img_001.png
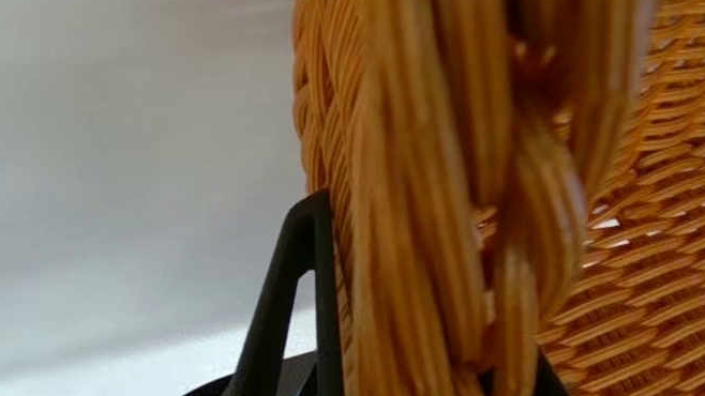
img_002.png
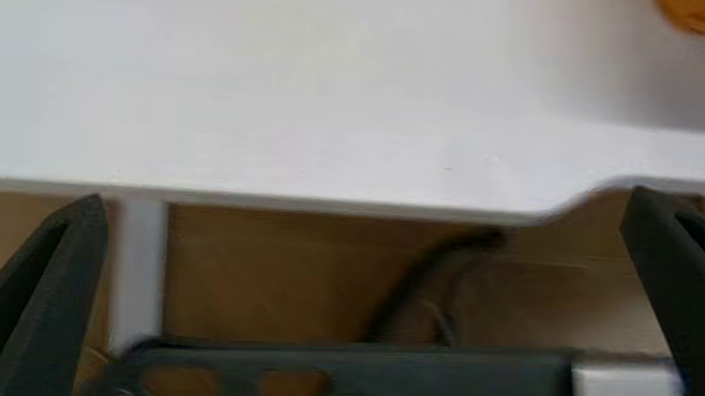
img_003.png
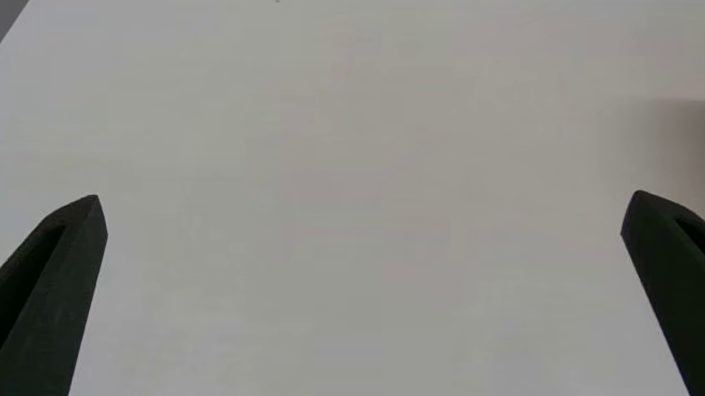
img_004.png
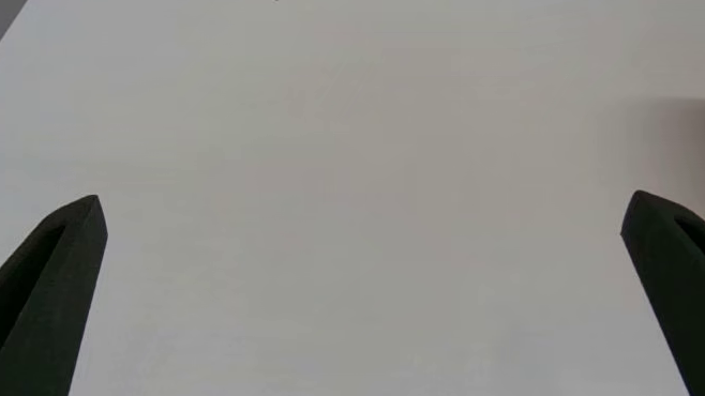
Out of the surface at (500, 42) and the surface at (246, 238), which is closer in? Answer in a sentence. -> The surface at (246, 238) is nearer.
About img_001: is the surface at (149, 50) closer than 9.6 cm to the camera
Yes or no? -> No.
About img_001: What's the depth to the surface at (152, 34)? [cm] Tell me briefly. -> About 14.7 cm.
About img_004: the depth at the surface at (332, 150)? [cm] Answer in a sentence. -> The depth is 39.6 cm.
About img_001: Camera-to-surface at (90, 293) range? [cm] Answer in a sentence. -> The depth is 18.6 cm.
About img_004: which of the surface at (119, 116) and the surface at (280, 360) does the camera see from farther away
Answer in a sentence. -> My answer is the surface at (119, 116).
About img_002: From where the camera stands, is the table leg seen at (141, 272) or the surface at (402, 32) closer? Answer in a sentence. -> The surface at (402, 32) is closest.
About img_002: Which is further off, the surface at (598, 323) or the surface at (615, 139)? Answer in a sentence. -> The surface at (598, 323) is farther.
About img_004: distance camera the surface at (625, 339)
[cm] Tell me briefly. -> About 31.9 cm from the camera.
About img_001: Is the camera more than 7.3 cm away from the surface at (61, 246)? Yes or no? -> Yes.
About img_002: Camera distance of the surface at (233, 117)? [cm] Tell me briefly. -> Around 32.9 cm.
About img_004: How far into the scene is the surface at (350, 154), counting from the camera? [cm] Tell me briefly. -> Around 39.5 cm.
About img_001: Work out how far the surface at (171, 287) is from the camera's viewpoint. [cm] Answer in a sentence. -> It's roughly 19.6 cm from the lens.
